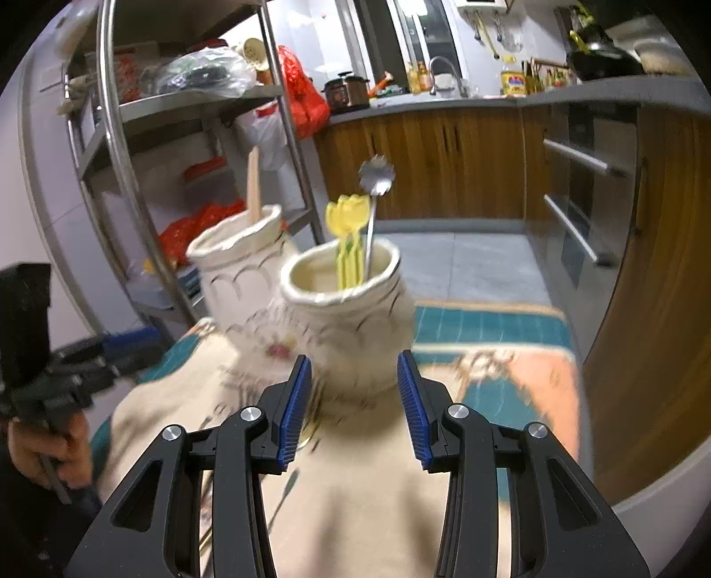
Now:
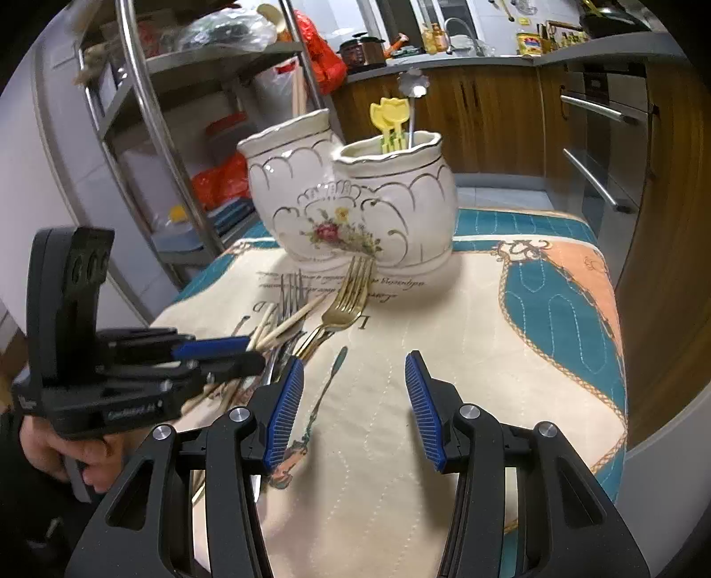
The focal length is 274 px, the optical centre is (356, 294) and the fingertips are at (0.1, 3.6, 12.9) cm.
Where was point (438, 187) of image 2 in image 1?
[390, 324]
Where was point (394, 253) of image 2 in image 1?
[345, 382]
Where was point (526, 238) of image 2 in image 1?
[491, 347]
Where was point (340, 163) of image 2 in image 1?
[286, 294]
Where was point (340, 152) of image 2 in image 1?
[290, 271]
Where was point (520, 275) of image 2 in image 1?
[476, 399]
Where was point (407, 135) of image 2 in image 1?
[365, 243]
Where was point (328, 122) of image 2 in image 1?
[278, 230]
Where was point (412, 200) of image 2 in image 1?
[360, 340]
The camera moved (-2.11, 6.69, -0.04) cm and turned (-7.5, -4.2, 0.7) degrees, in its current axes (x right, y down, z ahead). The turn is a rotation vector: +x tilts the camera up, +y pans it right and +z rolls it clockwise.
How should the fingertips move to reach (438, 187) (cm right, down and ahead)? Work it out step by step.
In image 1: (390, 324)
Lens distortion: too large to triangulate
Depth: about 16.7 cm
Right of the camera: about 5.5 cm
Down from the camera: about -7.1 cm
From the fingertips = (right, down, depth) - fingertips = (5.5, -7.1, 16.7) - (0.1, 3.6, 12.9) = (5.4, -10.7, 3.8) cm
Would closing now pinch that exact spot? no
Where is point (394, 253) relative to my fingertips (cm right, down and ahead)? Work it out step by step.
In image 1: (345, 382)
Lens distortion: small
Without the rotation = (345, 382) rotated by (7.5, 4.2, -0.7) degrees = (366, 344)
Parallax in y = 344 - 253 = 91 px
Pixels from centre = 344 - 294 = 50 px
Depth = (focal length * move down - pixels from centre * move ahead) / parallax = (274 * 6.69 - 50 * (-0.04)) / 91 = (1833.06 - (-2)) / 91 = 1835.06 / 91 = 20.2 cm
Right of the camera = (x - centre x) * depth / focal length = (394 - 356) * 20.2 / 274 = 2.8 cm
Down from the camera = (y - centre y) * depth / focal length = (253 - 294) * 20.2 / 274 = -3.0 cm
From the fingertips = (right, down, depth) - fingertips = (2.8, -3.0, 20.2) - (0.1, 3.6, 12.9) = (2.7, -6.6, 7.3) cm
Would closing now pinch that exact spot? no
